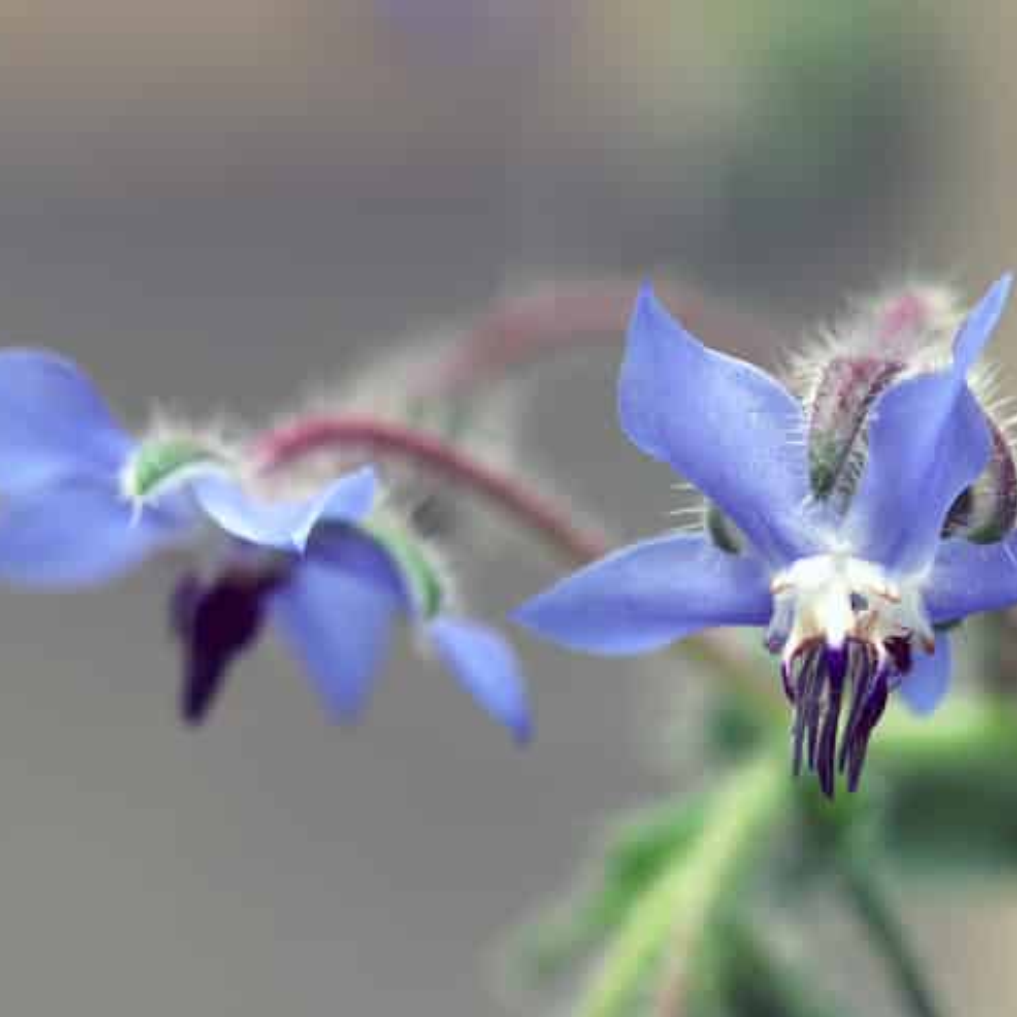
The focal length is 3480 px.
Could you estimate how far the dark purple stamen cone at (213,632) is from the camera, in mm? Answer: 132mm, roughly.
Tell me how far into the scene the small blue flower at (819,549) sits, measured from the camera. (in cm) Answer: I'd say 11.8cm.
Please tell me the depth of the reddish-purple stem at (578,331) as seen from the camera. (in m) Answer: Approximately 0.150m.
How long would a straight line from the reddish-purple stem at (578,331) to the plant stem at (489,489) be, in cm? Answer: They're about 1.7cm apart.
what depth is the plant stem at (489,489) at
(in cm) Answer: I'd say 13.5cm.
